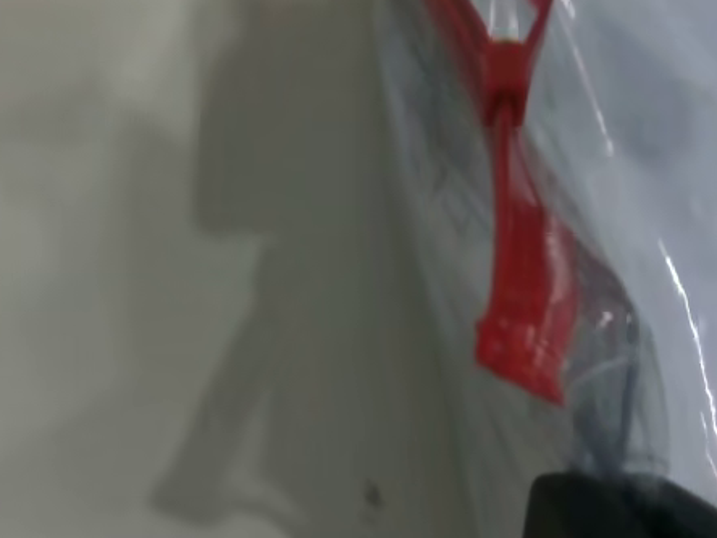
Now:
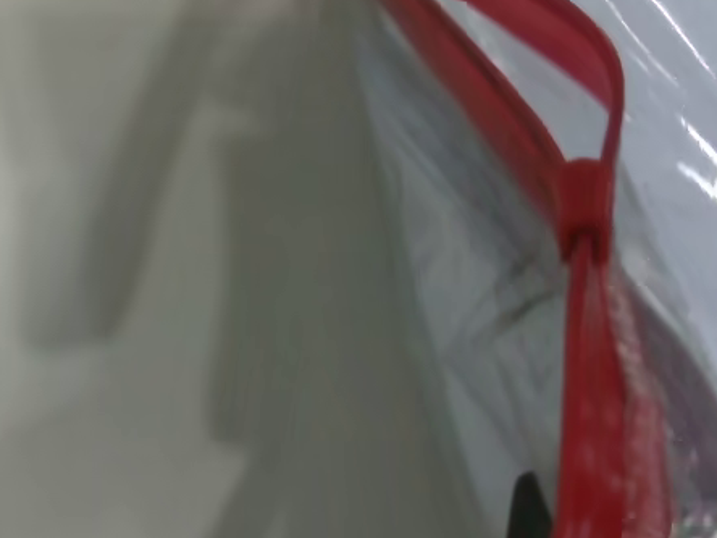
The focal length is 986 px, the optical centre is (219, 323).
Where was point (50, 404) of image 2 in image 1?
[137, 307]
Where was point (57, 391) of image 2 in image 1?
[144, 295]
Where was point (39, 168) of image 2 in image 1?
[148, 72]
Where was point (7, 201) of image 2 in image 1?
[113, 99]
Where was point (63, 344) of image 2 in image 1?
[155, 249]
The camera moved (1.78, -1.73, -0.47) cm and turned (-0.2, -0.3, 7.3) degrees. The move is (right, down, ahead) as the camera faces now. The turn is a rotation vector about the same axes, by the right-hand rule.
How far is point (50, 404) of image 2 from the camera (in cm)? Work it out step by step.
Match in image 1: (137, 307)
Lens distortion: small
With the camera's turn undone = (137, 307) rotated by (0.2, 0.3, -7.3) degrees = (141, 314)
Shift in x = 141 - 50 = 91 px
Pixels from centre = 141 - 219 = -78 px
Depth = (focal length * move right - pixels from centre * move ahead) / shift = (986 * 1.78 - (-78) * (-0.47)) / 91 = (1755.08 - 36.66) / 91 = 1718.42 / 91 = 18.9 cm
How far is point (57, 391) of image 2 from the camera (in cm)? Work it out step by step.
Match in image 1: (144, 295)
Lens distortion: small
With the camera's turn undone = (144, 295) rotated by (0.2, 0.3, -7.3) degrees = (146, 301)
Shift in y = 301 - 391 = -90 px
Pixels from centre = 301 - 323 = -22 px
Depth = (focal length * move down - pixels from centre * move ahead) / shift = (986 * (-1.73) - (-22) * (-0.47)) / (-90) = (-1705.78 - 10.34) / (-90) = -1716.12 / (-90) = 19.1 cm
